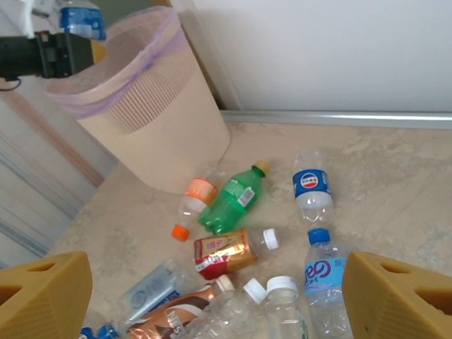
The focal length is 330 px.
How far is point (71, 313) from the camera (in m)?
0.08
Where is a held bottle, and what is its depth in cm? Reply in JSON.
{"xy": [82, 19], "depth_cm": 49.6}
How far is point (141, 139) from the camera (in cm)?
58.9
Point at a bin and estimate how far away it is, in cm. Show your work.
Location: (157, 116)
Opposite edges: (105, 146), (198, 63)
Apparent size = √((198 - 105)² + (146 - 63)²) = 125 px
Physical size ≈ 23.5 cm
Distance = focal length · physical size / apparent size = 330 · 23.5 / 125 = 62.0 cm
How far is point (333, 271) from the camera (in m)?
0.41
